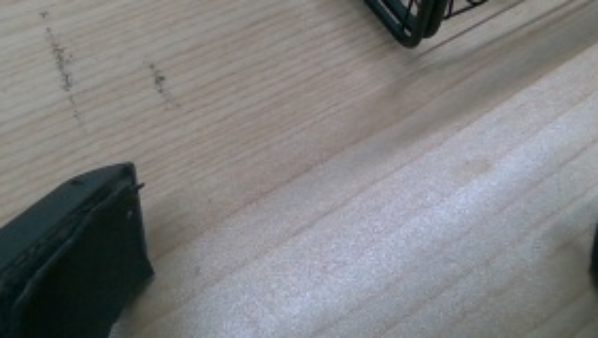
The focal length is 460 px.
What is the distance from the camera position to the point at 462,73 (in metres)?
0.117

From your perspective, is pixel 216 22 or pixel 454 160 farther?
pixel 216 22

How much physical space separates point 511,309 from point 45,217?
86mm

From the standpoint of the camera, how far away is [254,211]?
0.344 ft

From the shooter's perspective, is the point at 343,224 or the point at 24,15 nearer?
the point at 343,224

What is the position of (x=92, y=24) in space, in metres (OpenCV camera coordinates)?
(-0.058, -0.041, 0.130)

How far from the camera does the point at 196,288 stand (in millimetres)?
98

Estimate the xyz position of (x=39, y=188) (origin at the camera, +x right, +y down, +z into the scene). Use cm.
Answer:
(-6.0, 0.4, 11.0)

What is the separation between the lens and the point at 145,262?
0.318 feet

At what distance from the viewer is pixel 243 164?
11.0 cm

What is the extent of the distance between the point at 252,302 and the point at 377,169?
4.1cm

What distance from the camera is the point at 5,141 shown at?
0.379 feet

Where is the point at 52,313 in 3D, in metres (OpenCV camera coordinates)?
(-0.032, 0.019, 0.063)

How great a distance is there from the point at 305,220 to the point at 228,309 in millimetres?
25

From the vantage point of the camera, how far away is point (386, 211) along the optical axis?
0.103 meters

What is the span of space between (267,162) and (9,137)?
64 millimetres

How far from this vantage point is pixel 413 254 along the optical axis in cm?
9.9

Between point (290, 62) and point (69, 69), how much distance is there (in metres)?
0.059

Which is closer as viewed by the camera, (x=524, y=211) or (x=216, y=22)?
(x=524, y=211)

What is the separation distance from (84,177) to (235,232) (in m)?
0.035

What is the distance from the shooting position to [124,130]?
11.5cm
